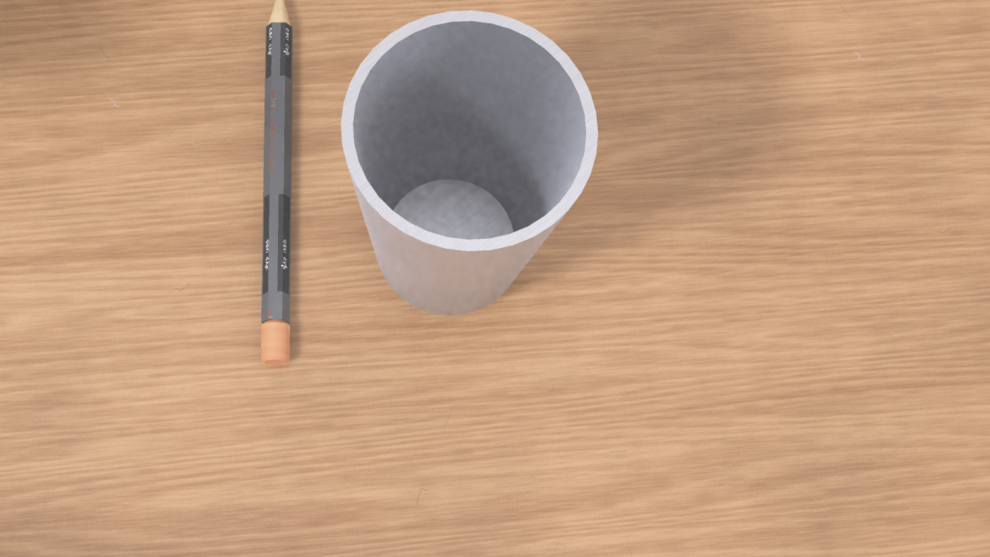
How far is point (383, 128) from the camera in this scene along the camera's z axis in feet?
1.522

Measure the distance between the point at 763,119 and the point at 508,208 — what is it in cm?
9.1

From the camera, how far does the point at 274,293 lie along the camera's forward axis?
1.650 feet

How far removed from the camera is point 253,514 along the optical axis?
49.2cm

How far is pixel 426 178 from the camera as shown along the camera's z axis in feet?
1.698

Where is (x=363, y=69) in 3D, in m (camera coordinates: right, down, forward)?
(-0.033, -0.053, 0.428)

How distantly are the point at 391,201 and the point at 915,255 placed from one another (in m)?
0.167

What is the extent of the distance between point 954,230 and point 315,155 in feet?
0.670

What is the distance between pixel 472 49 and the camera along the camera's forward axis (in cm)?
44.8

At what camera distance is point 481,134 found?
0.491m

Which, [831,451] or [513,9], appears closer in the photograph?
[831,451]

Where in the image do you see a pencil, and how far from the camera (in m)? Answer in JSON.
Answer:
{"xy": [277, 189], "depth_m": 0.512}

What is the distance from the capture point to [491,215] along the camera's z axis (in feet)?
1.704

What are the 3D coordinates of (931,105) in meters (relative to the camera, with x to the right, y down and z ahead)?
(0.142, -0.056, 0.546)

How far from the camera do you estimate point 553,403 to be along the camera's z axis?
1.668 ft

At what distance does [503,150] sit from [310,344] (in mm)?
83

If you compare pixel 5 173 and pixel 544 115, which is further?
pixel 5 173

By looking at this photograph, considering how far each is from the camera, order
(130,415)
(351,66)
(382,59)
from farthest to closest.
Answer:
(351,66), (130,415), (382,59)
